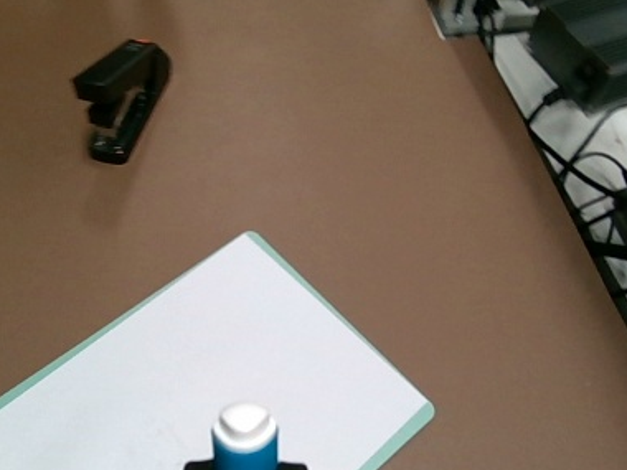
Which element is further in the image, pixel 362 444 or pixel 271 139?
pixel 271 139

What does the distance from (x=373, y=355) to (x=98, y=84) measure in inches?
12.64

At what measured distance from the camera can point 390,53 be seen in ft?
2.35

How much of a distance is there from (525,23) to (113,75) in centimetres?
48.2

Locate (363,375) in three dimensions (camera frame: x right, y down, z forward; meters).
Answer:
(0.039, 0.108, 0.488)

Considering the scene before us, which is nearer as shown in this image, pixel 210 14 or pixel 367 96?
pixel 367 96

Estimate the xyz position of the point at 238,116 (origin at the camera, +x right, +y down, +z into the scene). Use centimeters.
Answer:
(-7.6, -11.9, 64.8)

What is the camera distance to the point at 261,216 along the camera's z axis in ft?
1.89

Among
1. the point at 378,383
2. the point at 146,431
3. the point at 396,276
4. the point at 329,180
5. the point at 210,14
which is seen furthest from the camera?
the point at 210,14

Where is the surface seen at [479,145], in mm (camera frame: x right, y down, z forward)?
(163, -87, 639)

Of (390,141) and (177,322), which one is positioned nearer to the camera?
(177,322)

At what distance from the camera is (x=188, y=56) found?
697mm

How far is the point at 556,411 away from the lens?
48.1 cm

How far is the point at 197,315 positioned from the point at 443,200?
250 mm

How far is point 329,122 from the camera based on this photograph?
0.65 meters

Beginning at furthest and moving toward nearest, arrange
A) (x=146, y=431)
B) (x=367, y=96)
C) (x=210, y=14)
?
(x=210, y=14), (x=367, y=96), (x=146, y=431)

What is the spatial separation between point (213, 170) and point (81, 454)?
0.28 m

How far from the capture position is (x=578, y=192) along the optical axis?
2.010 feet

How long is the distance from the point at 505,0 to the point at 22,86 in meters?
0.56

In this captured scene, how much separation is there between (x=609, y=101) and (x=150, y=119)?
46.6cm

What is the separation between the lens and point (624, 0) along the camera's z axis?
0.70 metres

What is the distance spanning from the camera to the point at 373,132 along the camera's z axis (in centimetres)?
64.3

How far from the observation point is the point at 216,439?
0.473ft
